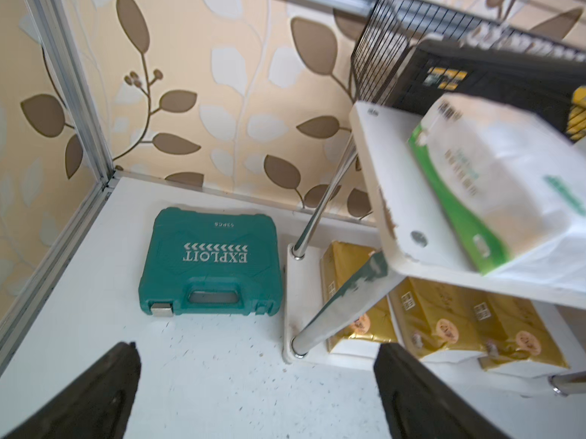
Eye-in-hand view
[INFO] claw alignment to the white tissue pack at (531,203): Right 15.0 centimetres / up 3.0 centimetres
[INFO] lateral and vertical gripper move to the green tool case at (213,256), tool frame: Left 8.3 centimetres / down 18.8 centimetres
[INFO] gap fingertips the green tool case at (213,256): 37.8 centimetres
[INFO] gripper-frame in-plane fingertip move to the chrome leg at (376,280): Right 9.8 centimetres / down 5.3 centimetres
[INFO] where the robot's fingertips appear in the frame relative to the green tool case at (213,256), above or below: Below
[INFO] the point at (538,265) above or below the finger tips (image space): Above
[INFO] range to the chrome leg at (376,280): 20.9 centimetres
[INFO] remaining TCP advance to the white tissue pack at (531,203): 6.3 centimetres
